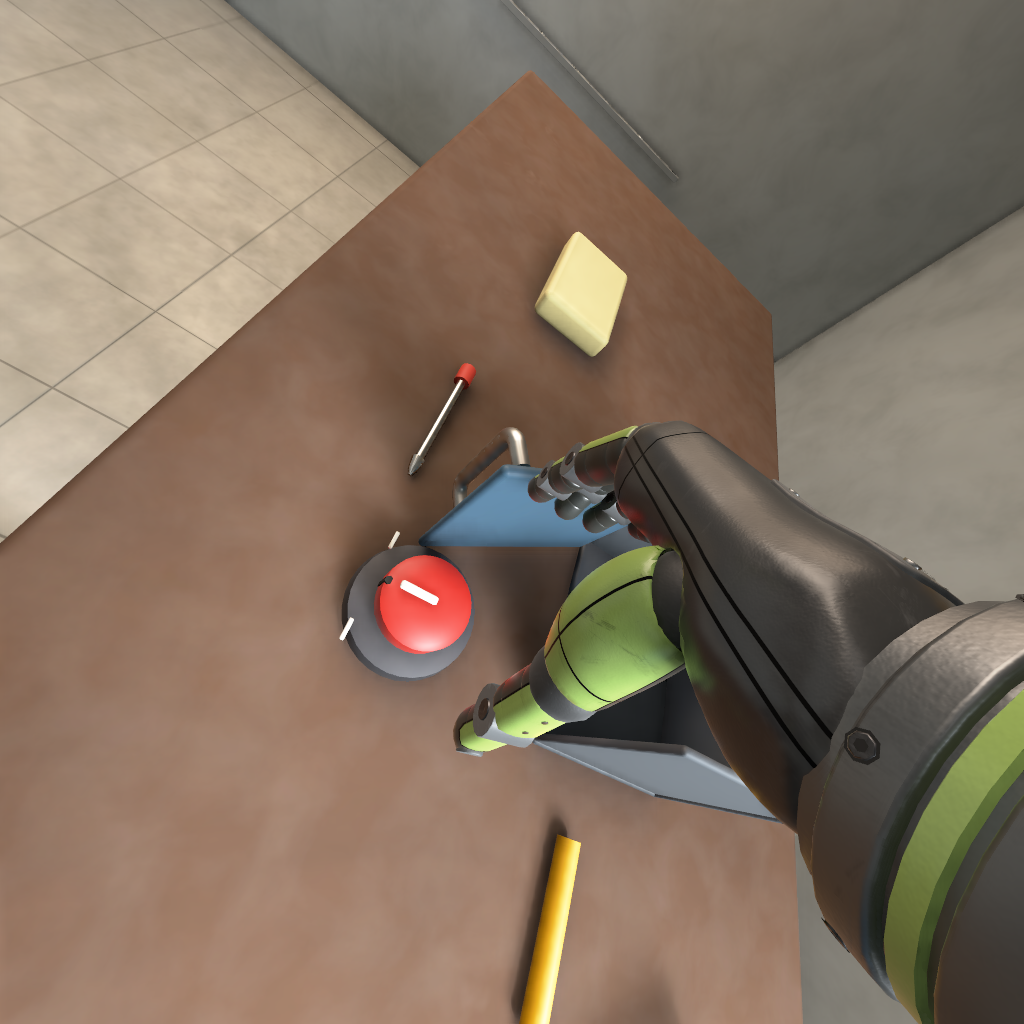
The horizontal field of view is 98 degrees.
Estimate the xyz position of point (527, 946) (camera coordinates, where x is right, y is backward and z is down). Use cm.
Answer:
(1.0, -29.5, 29.1)

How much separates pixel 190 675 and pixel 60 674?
0.056 metres

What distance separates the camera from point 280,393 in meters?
0.342

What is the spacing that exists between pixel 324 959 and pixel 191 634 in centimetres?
19.5

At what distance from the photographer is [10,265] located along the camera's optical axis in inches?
38.53

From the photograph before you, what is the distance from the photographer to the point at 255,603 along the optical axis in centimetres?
28.4

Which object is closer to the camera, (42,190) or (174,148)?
(42,190)

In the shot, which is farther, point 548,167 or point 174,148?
point 174,148

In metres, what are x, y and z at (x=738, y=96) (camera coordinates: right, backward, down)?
(0.727, -1.413, -1.333)

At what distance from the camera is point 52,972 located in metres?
0.195

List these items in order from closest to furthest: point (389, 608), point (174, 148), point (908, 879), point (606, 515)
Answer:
point (908, 879) → point (606, 515) → point (389, 608) → point (174, 148)

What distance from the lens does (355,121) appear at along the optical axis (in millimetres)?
1743

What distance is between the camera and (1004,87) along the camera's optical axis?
4.082 feet

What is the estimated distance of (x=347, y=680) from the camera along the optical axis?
0.970ft

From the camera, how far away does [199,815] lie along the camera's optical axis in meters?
0.236

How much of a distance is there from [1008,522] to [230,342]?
1.545 meters

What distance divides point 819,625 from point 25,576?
349 mm

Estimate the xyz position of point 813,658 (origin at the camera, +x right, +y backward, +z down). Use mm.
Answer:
(44, -64, 21)

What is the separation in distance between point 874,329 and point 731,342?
132.6 centimetres

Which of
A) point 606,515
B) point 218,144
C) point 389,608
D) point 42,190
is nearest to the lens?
point 606,515

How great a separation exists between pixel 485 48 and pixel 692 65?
2.265ft

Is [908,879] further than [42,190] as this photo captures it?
No

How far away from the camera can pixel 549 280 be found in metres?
0.548
